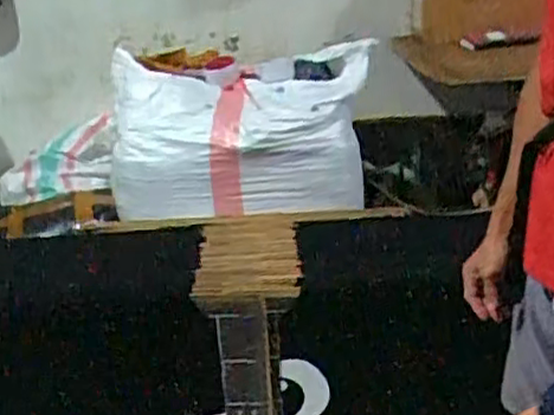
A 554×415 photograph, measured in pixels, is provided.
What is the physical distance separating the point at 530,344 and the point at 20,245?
3.555ft

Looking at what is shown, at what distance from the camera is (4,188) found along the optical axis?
2159 mm

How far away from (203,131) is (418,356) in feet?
2.356

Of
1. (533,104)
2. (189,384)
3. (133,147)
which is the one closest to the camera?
(533,104)

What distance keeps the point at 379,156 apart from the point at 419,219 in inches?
18.48

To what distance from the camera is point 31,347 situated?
4.944 feet

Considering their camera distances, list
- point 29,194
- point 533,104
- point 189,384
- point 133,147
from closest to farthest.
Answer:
point 533,104 < point 189,384 < point 133,147 < point 29,194

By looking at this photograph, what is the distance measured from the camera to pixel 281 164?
1.703 m

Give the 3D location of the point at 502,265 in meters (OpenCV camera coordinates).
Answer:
(0.348, 0.090, 1.180)

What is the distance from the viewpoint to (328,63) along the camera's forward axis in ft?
6.120

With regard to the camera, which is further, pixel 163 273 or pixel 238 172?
pixel 238 172

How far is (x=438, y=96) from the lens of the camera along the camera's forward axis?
2.428 meters

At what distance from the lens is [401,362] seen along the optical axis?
5.273ft

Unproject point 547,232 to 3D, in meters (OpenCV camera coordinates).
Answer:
(0.388, 0.036, 1.103)

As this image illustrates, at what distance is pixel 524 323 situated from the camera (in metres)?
1.228

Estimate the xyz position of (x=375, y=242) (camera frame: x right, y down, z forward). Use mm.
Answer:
(227, 82, 1748)

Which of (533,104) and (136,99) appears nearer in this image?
(533,104)

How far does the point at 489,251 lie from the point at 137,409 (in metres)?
0.757

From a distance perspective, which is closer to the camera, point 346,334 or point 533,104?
point 533,104

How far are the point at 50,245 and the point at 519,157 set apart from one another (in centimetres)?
104.9

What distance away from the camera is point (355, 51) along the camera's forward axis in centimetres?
191.5

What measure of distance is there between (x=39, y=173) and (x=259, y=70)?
2.342 ft

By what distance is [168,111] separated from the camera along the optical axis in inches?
67.34
